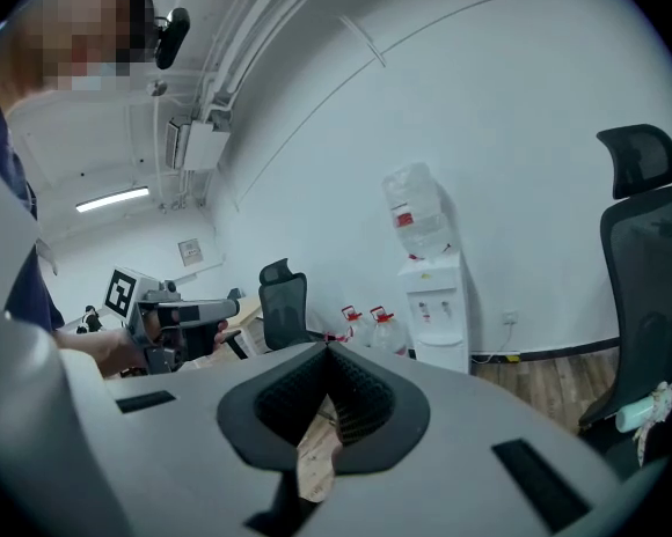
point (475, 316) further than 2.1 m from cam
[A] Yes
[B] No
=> [B]
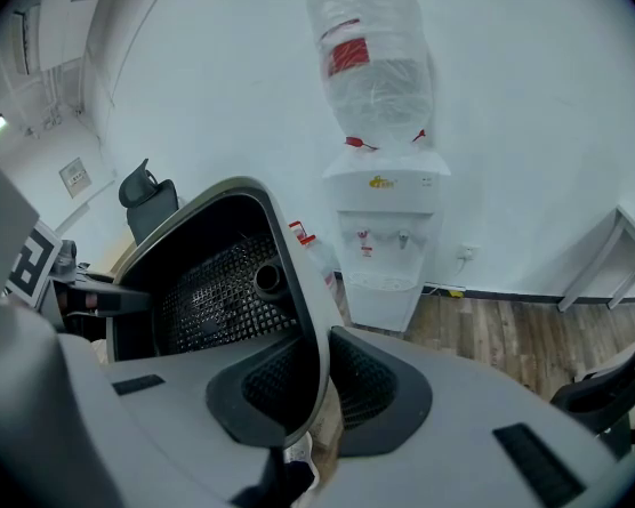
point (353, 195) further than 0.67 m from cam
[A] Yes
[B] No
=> [B]
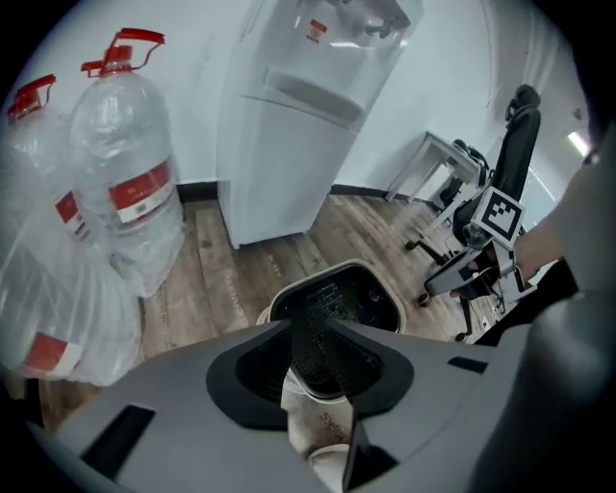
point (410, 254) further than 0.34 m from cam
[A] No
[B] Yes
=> [B]
